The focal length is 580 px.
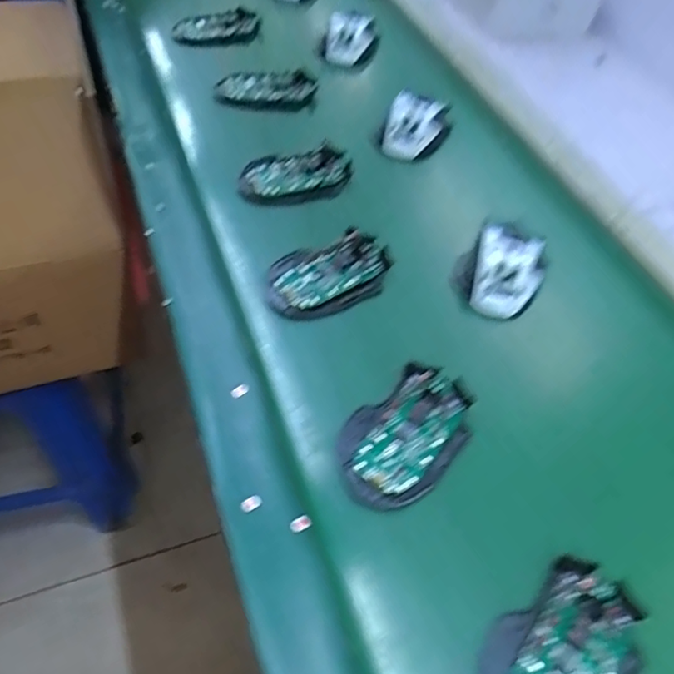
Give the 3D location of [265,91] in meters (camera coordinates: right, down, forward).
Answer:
(-0.085, -0.291, 0.690)

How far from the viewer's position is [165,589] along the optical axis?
40.20 inches

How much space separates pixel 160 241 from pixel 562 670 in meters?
0.437

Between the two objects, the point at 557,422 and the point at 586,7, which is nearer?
the point at 557,422

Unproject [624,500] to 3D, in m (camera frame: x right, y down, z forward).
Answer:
(0.281, 0.160, 0.568)

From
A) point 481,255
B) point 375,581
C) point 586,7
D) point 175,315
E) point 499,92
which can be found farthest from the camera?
point 586,7

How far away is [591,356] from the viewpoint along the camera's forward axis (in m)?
0.560

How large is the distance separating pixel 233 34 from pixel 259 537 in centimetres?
68.0

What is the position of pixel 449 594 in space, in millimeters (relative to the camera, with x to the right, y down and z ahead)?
(112, 255, 575)

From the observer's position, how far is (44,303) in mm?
653

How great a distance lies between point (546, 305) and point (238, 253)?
0.293 m

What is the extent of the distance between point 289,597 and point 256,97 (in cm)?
55.2

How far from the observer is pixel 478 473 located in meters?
0.585

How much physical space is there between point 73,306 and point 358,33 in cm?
50.4

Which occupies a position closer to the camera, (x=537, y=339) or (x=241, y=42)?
(x=537, y=339)

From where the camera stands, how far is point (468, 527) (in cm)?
58.7

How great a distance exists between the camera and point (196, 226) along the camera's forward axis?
0.522 meters

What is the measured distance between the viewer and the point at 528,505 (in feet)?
1.921

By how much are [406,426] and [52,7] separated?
0.870 meters

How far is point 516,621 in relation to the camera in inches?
13.69

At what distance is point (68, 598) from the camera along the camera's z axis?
999 mm

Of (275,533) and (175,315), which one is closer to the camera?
(275,533)

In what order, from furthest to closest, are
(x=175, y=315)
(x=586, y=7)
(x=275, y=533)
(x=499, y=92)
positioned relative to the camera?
1. (x=586, y=7)
2. (x=499, y=92)
3. (x=175, y=315)
4. (x=275, y=533)
